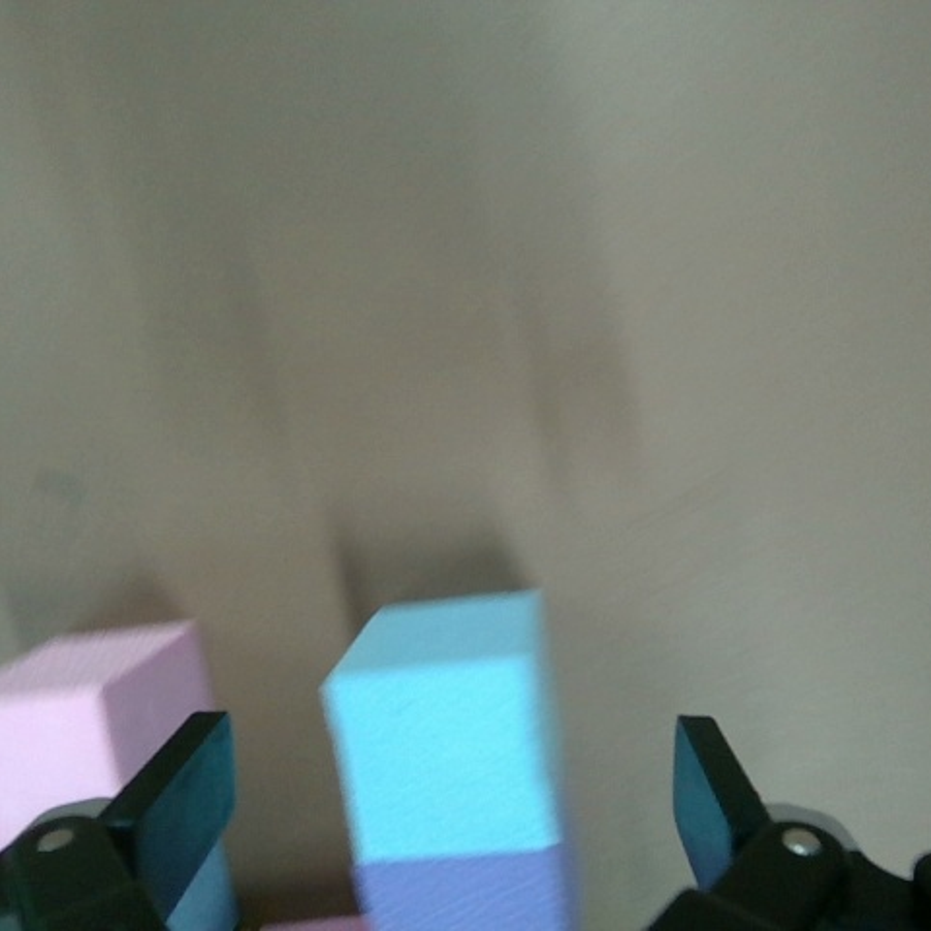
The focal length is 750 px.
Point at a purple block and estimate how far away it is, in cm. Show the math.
Location: (505, 891)
Opposite edges: (361, 900), (570, 886)
Apparent size = sqrt((570 - 361)^2 + (900 - 886)^2) = 209 px
Physical size: about 6.2 cm
Depth = focal length * physical size / apparent size = 750 * 6.2 / 209 = 22.2 cm
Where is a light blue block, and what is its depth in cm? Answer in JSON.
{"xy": [441, 703], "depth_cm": 20.4}
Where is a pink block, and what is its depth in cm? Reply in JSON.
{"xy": [57, 728], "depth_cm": 23.0}
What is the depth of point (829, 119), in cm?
23.7
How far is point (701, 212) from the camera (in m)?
0.245
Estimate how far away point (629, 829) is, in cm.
27.9
